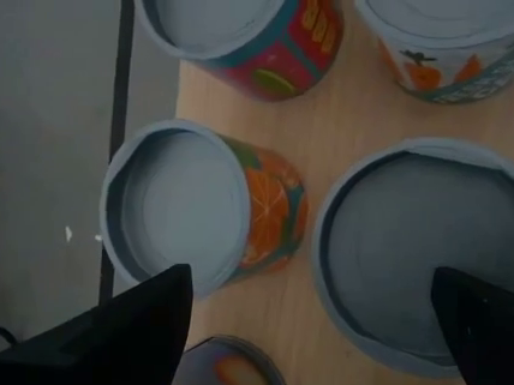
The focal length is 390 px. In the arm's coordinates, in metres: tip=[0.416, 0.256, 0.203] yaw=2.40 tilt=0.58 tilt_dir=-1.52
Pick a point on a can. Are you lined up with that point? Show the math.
Can: pixel (264, 42)
Where the gripper would land: (323, 287)
Offset right in the picture ≈ -0.021 m
Offset up in the picture ≈ 0.077 m
Picture right, in the arm's axes = (cos(yaw), sin(yaw)) = (cos(2.40), sin(2.40)) = (-0.737, 0.675)
Picture up, in the arm's axes = (-sin(yaw), cos(yaw)) = (-0.675, -0.737)
Move = offset right × picture right + offset up × picture up = -0.021 × (-0.737, 0.675) + 0.077 × (-0.675, -0.737) = (-0.036, -0.071) m
Goal = tip + move = (0.416, 0.256) + (-0.036, -0.071) = (0.380, 0.185) m
Length of the move = √((-0.036)² + (-0.071)²) = 0.080 m
Lined up (within 0.02 m)? 0.080 ≥ 0.02, so no
